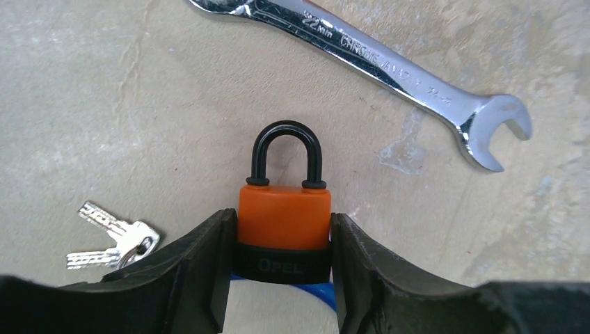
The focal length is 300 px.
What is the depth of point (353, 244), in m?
0.097
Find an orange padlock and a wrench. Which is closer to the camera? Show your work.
Orange padlock: pixel (281, 254), depth ≈ 12.7 cm
Wrench: pixel (472, 113), depth ≈ 17.7 cm
Depths: 12.7 < 17.7
Answer: orange padlock
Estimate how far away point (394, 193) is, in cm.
18.3
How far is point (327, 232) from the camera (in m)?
0.132
